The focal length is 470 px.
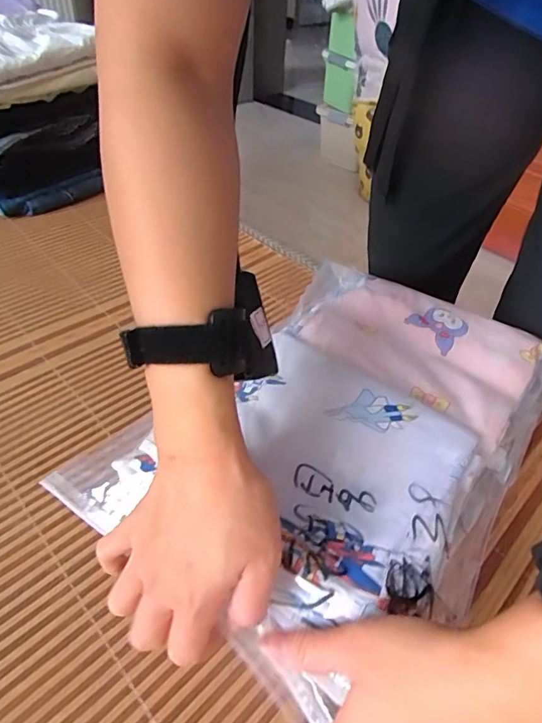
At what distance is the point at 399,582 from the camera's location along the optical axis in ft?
0.897

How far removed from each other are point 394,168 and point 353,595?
368mm

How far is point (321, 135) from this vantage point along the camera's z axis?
6.015 ft

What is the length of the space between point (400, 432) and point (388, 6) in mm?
1468

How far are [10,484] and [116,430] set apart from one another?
3.30 inches

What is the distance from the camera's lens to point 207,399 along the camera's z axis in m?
0.243

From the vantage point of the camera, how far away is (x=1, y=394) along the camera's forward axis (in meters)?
0.439

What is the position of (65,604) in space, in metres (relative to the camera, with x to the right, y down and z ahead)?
(-0.131, 0.154, 0.322)

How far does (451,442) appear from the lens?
32.6 cm

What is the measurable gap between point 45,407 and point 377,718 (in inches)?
13.54

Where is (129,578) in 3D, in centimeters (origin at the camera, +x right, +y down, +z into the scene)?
(-7.9, 12.1, 27.9)

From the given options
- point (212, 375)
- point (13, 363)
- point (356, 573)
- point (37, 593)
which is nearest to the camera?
point (212, 375)

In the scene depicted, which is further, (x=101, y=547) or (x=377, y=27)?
(x=377, y=27)

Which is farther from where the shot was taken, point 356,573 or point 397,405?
point 397,405

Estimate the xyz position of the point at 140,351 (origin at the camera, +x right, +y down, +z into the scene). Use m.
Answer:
(-0.067, -0.006, 0.250)

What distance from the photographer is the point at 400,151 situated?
43.0 centimetres

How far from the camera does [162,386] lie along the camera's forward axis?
25.4 centimetres

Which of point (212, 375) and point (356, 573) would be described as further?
point (356, 573)

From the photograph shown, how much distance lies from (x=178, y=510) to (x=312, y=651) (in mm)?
100

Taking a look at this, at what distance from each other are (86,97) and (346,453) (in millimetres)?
644

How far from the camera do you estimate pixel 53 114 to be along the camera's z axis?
2.156 feet

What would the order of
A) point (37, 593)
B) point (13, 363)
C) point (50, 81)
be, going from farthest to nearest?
1. point (50, 81)
2. point (13, 363)
3. point (37, 593)

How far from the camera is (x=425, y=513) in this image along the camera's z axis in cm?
29.5
